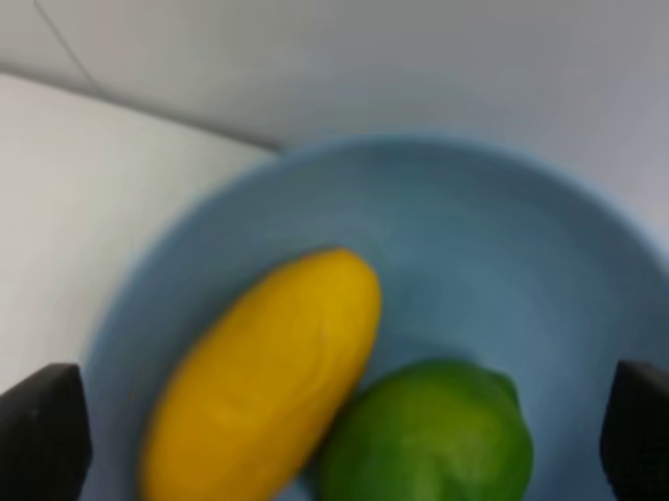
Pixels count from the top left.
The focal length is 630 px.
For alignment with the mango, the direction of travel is left.
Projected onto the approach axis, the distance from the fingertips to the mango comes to 2.9 inches.
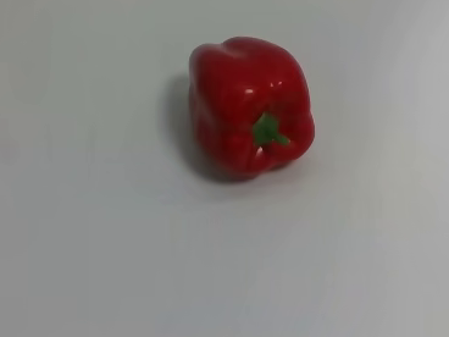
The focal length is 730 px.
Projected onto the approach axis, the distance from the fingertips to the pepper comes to 11.6 inches.
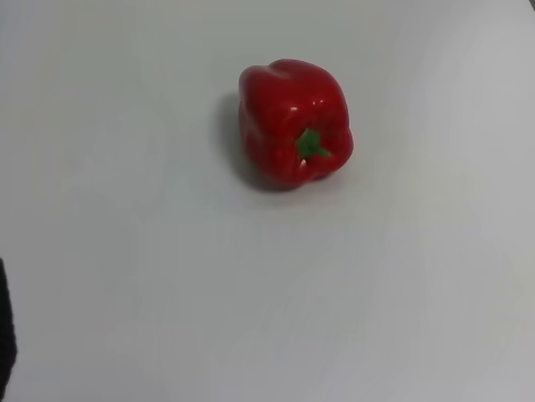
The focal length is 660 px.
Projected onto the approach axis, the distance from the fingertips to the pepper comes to 11.6 inches.
